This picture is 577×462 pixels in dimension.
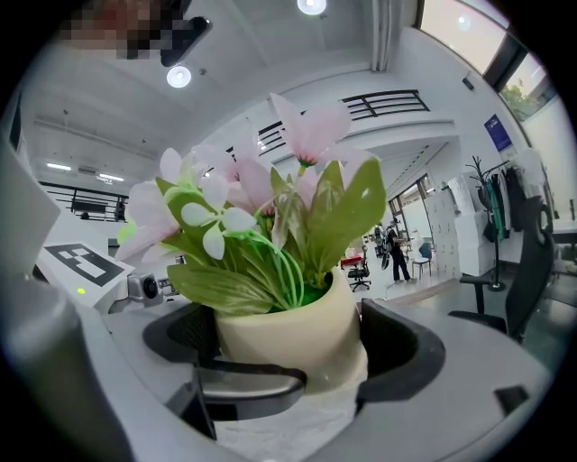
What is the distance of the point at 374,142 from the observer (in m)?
1.579

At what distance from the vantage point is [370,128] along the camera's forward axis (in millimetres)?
1538

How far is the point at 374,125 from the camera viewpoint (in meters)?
1.501

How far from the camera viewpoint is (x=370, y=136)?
1600 mm

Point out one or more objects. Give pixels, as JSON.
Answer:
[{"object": "cream pot", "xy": [289, 339]}]
